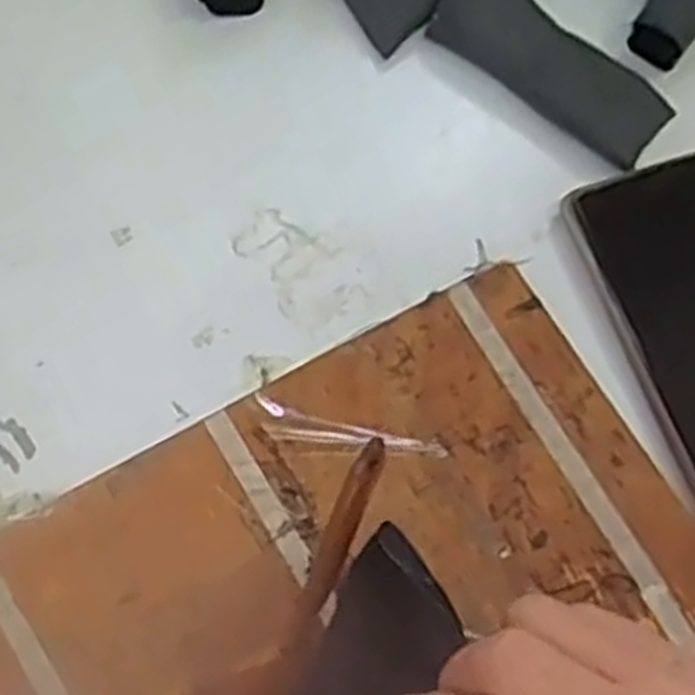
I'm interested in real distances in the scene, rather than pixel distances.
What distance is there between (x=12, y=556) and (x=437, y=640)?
0.153 metres

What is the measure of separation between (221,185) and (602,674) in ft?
0.867

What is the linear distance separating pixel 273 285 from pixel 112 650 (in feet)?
0.522

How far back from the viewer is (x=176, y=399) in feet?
1.323

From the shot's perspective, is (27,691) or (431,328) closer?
(27,691)

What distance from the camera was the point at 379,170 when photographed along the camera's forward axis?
0.455 metres

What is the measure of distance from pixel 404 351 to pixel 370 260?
46mm

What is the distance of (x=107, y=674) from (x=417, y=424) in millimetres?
148

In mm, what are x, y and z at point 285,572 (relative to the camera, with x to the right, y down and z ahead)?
(-23, 81, 370)

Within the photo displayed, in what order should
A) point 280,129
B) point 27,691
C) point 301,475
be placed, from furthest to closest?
1. point 280,129
2. point 301,475
3. point 27,691

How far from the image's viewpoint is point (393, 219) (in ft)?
1.461

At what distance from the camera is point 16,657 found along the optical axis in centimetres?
34.8

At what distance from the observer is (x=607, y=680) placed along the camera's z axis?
0.817 ft

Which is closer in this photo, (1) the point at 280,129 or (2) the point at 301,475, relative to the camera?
(2) the point at 301,475

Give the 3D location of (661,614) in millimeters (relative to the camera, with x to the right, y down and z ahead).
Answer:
(112, 98, 387)

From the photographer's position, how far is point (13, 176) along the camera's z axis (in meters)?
0.426

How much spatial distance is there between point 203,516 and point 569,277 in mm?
182

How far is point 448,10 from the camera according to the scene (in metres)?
0.471

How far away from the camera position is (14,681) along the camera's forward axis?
0.345 meters

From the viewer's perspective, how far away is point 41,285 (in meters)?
0.414

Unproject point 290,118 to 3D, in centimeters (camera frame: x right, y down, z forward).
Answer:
(-2.6, -9.7, 45.8)

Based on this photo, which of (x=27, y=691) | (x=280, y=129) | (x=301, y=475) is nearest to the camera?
(x=27, y=691)

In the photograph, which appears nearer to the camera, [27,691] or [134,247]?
[27,691]
